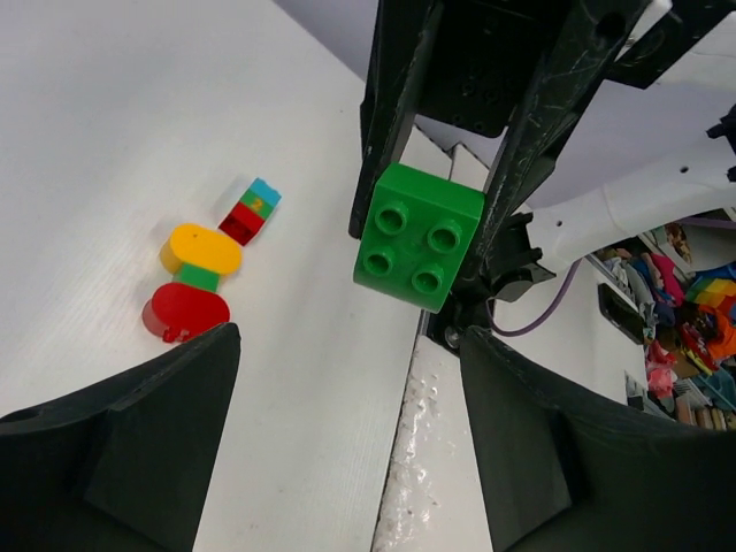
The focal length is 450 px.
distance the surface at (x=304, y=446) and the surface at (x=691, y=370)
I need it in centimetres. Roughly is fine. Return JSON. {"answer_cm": 281}
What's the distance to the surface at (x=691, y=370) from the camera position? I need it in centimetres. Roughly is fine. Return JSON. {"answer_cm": 247}
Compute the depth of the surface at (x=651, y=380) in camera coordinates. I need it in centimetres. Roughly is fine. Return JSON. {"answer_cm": 235}
